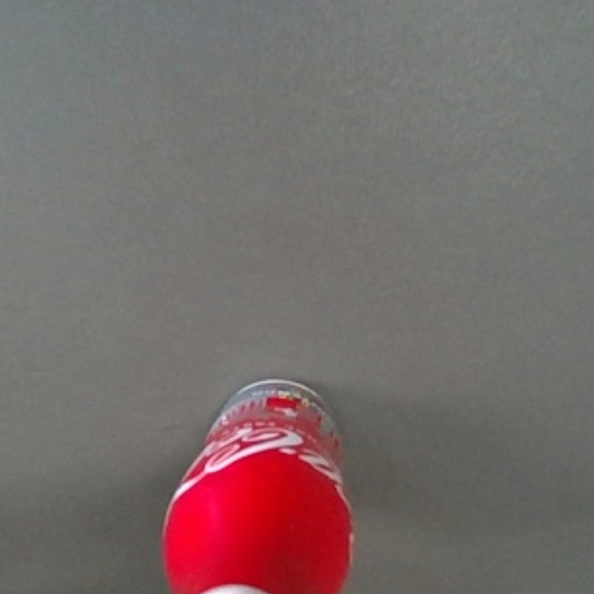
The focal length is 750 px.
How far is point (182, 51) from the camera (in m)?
0.27
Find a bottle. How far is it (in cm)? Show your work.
Location: (260, 523)
Opposite edges: (169, 577), (344, 583)
Apparent span = sqrt((344 - 169)^2 + (583 - 577)^2) = 175 px
True span: about 4.0 cm
Depth = focal length * true span / apparent span = 750 * 4.0 / 175 = 17.1 cm
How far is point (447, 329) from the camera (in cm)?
28.5
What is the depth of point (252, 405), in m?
0.26
